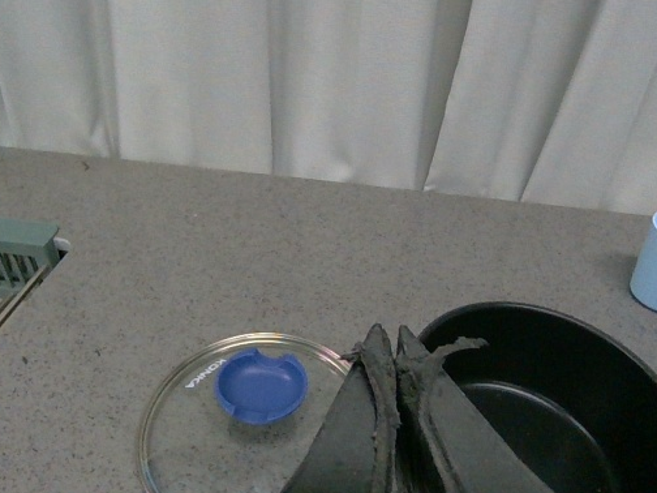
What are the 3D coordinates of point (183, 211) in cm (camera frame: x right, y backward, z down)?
(-16.7, -60.0, -4.0)

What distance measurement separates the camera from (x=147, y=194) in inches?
24.59

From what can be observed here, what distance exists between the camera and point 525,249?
583mm

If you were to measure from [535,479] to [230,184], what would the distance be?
62.0cm

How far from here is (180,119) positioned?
25.43 inches

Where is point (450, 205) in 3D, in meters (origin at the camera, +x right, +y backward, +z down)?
(0.152, -0.648, -0.051)

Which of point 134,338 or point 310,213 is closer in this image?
point 134,338

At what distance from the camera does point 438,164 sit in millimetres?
642

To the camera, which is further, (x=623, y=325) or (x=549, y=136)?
(x=549, y=136)

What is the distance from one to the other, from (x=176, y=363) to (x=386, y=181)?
0.362 m

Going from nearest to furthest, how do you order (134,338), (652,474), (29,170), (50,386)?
(652,474)
(50,386)
(134,338)
(29,170)

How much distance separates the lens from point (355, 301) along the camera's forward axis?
49.2 centimetres

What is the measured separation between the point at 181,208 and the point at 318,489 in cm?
57.4

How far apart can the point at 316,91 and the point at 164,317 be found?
320mm

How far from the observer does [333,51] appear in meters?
0.585

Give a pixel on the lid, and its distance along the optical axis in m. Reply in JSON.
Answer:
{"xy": [236, 437], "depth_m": 0.364}

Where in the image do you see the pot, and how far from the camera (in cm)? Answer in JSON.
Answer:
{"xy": [570, 410], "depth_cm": 38.2}

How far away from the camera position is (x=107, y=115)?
2.202 feet

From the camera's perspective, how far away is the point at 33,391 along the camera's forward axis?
38.9cm
